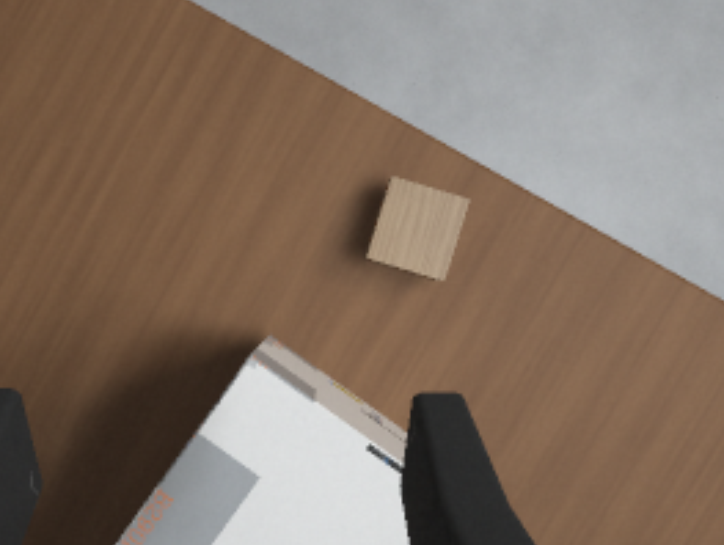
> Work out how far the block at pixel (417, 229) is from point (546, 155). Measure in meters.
0.826
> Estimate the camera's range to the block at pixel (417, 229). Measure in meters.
0.303
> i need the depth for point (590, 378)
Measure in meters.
0.327
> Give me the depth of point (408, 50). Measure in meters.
1.073
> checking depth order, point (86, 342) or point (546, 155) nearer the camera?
point (86, 342)
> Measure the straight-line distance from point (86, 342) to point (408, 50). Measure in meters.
0.852
